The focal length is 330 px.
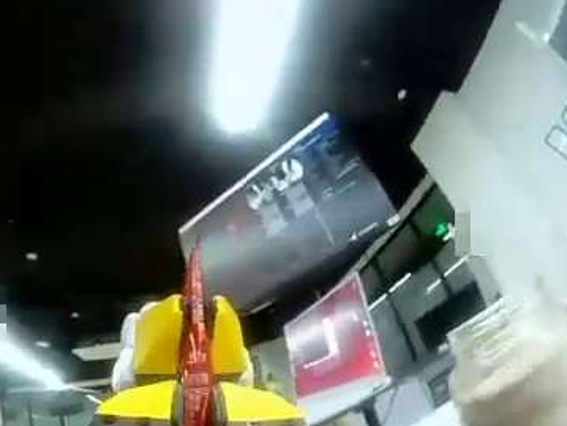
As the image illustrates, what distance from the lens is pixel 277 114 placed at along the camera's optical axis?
7.952 feet

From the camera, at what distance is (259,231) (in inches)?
34.84

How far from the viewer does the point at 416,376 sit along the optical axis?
1960 mm

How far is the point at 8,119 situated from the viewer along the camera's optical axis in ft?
5.03

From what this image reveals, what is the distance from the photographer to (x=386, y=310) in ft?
14.51

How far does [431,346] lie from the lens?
357.5 centimetres

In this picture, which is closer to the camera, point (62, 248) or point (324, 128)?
point (324, 128)

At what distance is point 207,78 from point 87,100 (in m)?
0.78

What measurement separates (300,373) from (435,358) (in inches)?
67.65

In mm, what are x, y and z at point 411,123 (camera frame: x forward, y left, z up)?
(2929, -1245, 825)

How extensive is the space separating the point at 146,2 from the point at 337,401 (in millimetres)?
1922

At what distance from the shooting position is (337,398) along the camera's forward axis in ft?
2.05

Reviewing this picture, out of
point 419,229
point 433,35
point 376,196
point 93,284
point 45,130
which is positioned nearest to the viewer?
point 376,196

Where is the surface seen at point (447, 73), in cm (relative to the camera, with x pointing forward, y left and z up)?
(255.9, -154.7, 122.1)

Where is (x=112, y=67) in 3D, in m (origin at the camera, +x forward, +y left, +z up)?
(1.649, 0.954, 0.890)

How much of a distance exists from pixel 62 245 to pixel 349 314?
9.178 feet

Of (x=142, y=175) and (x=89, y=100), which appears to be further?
(x=142, y=175)

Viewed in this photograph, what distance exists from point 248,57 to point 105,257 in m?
2.31

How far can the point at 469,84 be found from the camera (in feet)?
8.33

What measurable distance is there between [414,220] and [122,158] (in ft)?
11.03

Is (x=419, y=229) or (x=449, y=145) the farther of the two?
(x=419, y=229)

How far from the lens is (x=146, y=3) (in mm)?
1442

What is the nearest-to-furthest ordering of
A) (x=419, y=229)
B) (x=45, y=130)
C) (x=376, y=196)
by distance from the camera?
(x=376, y=196), (x=45, y=130), (x=419, y=229)
